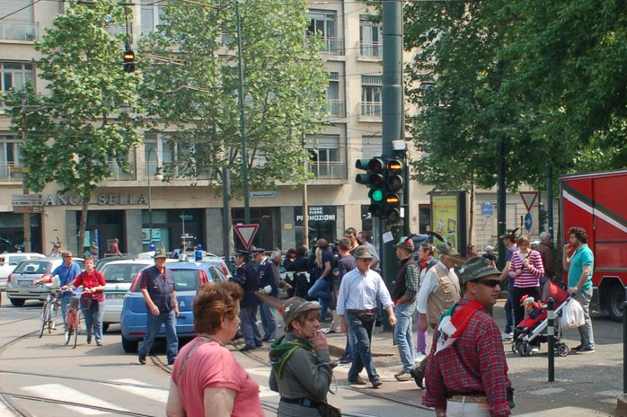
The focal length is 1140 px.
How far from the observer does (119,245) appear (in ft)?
190

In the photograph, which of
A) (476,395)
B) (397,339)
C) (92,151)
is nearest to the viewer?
(476,395)

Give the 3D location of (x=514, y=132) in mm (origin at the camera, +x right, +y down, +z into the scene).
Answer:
(5452, -2084, 30940)

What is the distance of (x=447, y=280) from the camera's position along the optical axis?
532 inches

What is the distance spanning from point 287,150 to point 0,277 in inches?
515

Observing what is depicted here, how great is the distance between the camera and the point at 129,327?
1977cm

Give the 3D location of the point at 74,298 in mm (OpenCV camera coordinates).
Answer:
(-4439, 1719, 22209)

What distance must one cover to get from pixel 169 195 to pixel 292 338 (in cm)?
5177

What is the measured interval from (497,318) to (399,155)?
28.4ft

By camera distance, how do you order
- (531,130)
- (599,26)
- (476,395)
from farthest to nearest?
(531,130)
(599,26)
(476,395)

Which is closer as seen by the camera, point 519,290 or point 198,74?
point 519,290

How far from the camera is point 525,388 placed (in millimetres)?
13266

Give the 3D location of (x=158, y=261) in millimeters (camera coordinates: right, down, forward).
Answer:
(-2230, 794, 17142)

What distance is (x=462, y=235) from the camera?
4071 centimetres

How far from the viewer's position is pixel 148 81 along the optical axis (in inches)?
1921

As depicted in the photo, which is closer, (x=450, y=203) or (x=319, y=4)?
(x=450, y=203)

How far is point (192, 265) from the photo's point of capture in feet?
73.5

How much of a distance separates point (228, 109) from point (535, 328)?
33332 mm

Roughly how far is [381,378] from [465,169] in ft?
65.9

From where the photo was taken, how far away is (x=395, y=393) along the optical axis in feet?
45.2

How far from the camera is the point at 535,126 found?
29384 mm

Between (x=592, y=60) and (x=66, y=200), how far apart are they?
36.2 meters

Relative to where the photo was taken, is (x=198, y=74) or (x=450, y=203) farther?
(x=198, y=74)
